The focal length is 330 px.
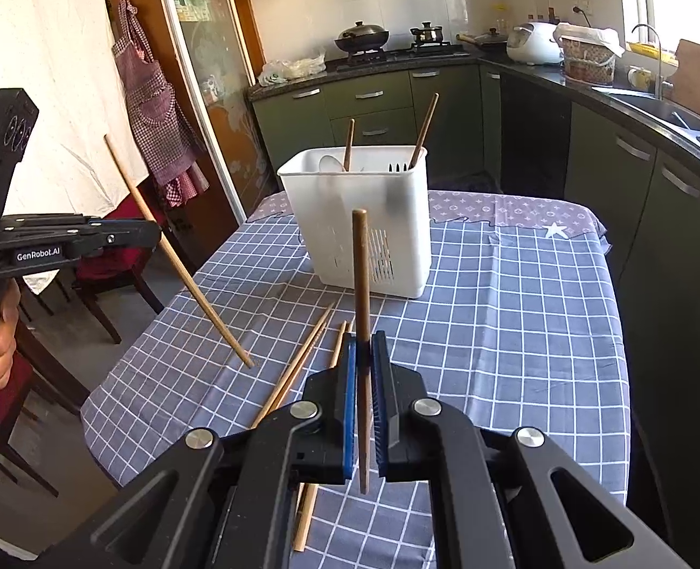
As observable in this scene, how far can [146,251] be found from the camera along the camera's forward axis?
4.329 feet

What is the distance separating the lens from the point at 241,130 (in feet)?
5.016

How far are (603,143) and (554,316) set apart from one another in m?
0.750

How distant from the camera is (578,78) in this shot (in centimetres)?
78.6

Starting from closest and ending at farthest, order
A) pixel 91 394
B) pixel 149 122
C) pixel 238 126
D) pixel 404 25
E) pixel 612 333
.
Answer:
1. pixel 612 333
2. pixel 91 394
3. pixel 149 122
4. pixel 238 126
5. pixel 404 25

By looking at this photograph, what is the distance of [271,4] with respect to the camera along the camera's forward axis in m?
1.566

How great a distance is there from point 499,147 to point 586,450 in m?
1.685

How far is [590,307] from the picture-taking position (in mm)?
300

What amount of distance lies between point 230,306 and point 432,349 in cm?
26.9

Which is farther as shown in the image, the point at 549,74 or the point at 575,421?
the point at 549,74

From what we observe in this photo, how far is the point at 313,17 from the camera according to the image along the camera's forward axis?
1646 millimetres

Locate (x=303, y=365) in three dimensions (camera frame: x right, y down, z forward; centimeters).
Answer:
(-4.8, 8.4, 33.8)

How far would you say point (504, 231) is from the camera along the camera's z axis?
1.391 ft

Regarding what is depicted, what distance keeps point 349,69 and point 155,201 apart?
1.208 meters

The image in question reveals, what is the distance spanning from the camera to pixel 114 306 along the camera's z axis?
173.9 centimetres

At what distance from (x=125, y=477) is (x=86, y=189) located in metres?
1.014

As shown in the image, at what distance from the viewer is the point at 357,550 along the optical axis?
0.193 metres

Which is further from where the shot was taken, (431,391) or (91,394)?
(91,394)

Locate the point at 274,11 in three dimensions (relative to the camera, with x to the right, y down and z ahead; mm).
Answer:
(-521, -1794, 1599)

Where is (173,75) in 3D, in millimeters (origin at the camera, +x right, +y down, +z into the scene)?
(-706, -809, 981)

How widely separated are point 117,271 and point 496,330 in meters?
1.447

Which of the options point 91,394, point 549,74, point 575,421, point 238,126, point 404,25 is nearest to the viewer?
point 575,421
